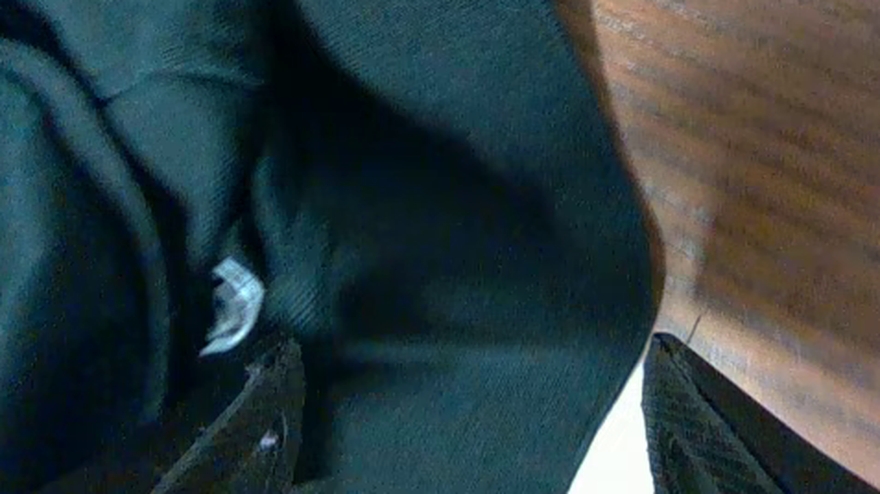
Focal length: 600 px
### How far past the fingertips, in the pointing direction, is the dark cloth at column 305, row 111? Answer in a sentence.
For the fingertips to be even with the dark cloth at column 305, row 111, the arm must advance 1.6in.

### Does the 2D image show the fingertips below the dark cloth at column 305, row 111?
Yes.

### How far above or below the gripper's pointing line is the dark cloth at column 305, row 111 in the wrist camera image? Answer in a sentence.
Looking through the wrist camera, the vertical separation between the gripper's forward line and the dark cloth at column 305, row 111 is 1.2in up.

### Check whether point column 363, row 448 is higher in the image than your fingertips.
No.

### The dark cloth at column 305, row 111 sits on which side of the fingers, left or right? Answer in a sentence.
To line up with the dark cloth at column 305, row 111, the gripper must shift left.

